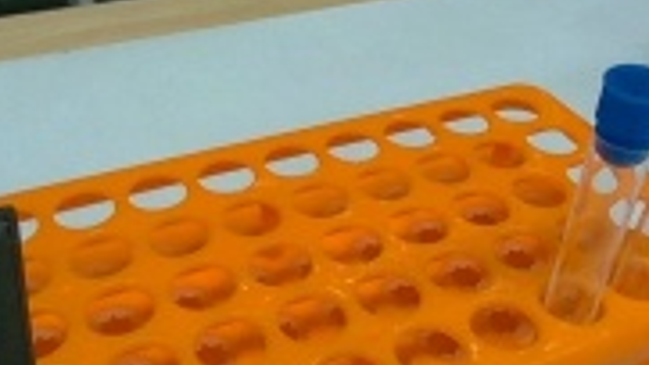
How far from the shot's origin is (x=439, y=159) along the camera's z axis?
265 millimetres

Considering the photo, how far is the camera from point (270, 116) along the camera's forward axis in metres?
0.372

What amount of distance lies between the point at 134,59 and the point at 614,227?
0.290 metres

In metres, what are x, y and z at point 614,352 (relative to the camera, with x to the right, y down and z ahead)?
(0.077, 0.045, 0.204)

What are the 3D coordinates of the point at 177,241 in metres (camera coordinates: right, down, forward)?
(-0.043, 0.018, 0.231)

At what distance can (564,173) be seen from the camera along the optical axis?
26.0 centimetres

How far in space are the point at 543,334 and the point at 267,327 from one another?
7.2 cm

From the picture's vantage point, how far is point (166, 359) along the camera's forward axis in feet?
0.630

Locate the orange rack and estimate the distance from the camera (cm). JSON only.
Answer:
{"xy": [295, 316], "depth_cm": 20.8}

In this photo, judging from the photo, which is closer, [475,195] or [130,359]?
[130,359]

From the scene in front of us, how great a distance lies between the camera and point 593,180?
18.6 centimetres

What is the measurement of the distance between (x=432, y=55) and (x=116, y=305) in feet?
0.873

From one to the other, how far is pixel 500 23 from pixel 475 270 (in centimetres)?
27.2

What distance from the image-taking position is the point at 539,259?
230mm

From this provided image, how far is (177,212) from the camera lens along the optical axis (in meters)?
0.235

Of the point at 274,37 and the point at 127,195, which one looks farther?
the point at 274,37

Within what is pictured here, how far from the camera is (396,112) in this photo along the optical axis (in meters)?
0.284

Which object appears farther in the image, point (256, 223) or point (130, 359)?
point (256, 223)
